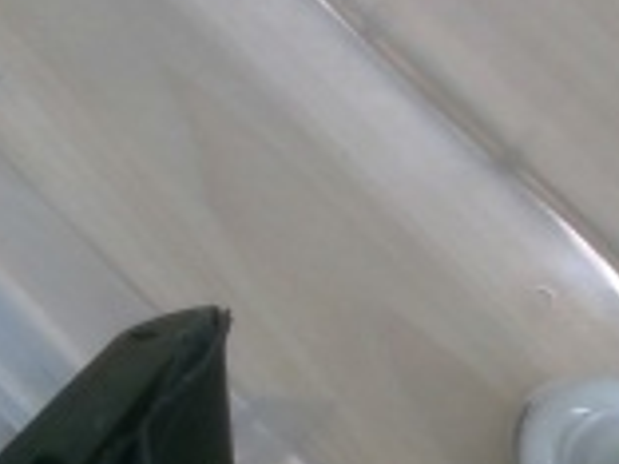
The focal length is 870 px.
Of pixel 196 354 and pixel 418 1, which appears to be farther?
pixel 418 1

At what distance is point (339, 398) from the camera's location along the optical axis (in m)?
0.21

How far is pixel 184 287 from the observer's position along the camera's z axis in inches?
8.86

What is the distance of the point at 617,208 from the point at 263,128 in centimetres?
9.3

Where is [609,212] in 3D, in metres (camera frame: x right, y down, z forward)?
(0.076, -0.005, 0.212)

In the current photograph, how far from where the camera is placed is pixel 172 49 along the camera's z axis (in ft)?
0.78

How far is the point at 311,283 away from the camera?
0.723ft

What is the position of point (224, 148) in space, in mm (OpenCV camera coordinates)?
(-21, -21, 230)

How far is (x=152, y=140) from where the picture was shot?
23.3 cm

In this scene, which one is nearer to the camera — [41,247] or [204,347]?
[204,347]

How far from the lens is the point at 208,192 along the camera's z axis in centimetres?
22.8

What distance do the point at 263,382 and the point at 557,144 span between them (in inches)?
3.77

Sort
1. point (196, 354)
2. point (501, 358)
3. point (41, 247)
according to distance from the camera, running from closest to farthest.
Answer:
point (196, 354) → point (501, 358) → point (41, 247)

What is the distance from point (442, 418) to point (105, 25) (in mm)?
135

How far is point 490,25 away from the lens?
22.5cm

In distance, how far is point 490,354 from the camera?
0.690 ft

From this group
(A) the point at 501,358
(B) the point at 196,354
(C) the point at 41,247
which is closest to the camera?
(B) the point at 196,354

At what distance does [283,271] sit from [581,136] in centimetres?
8.3

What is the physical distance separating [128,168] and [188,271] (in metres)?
0.03

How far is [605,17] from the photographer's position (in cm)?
22.0

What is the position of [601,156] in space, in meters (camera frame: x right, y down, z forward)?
(0.074, -0.019, 0.214)

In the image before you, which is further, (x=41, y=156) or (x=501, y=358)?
(x=41, y=156)

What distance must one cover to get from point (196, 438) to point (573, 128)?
15.7cm
